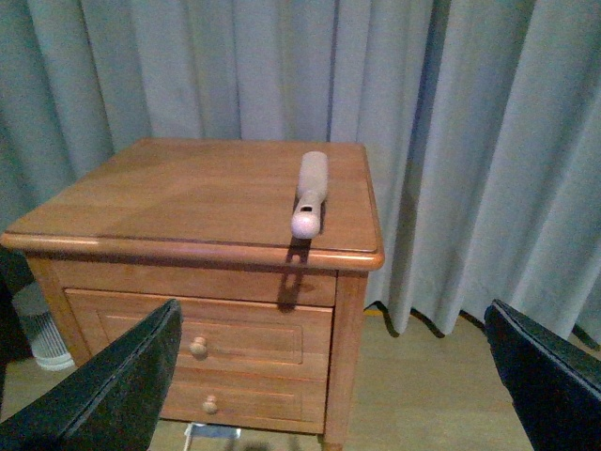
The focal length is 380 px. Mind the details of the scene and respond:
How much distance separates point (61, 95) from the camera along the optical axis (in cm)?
73.5

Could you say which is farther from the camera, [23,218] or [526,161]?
[526,161]

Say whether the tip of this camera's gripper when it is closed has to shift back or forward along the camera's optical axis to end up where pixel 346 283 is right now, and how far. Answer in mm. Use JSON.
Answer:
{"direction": "forward", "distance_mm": 356}

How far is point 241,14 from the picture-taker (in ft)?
2.229

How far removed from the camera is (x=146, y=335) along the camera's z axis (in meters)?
0.084

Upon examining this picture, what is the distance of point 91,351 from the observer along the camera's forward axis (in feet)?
1.902

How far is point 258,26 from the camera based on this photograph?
2.260 feet

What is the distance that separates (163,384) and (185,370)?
1.773ft

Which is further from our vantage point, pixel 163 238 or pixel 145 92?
pixel 145 92

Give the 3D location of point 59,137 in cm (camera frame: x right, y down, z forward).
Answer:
(-53.2, -20.4, 81.8)

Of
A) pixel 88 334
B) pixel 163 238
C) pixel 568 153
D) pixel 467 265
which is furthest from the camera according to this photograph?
pixel 467 265

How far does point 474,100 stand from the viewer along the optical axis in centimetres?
72.0

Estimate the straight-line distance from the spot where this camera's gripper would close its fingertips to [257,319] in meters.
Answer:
0.423

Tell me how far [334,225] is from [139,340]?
410 mm

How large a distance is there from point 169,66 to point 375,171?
0.475m

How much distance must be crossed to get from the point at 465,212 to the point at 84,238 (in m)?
0.736

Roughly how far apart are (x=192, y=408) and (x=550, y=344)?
667 millimetres

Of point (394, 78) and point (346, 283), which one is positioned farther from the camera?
point (394, 78)

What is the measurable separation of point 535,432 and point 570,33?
0.778 meters

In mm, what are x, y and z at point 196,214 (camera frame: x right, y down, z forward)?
(-141, -21, 507)

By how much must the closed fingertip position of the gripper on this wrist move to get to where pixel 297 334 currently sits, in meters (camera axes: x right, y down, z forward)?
(-0.013, 0.122, 0.417)

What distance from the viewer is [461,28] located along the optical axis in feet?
2.054

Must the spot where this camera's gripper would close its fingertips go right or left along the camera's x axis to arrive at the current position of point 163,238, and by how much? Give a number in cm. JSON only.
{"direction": "left", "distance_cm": 17.4}

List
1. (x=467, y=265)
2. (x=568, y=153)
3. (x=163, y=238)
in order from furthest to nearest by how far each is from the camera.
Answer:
(x=467, y=265) > (x=568, y=153) > (x=163, y=238)

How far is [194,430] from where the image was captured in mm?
688

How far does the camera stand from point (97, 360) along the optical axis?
2.97 inches

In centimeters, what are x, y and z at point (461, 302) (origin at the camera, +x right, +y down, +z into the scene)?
(39.8, 17.8, 92.2)
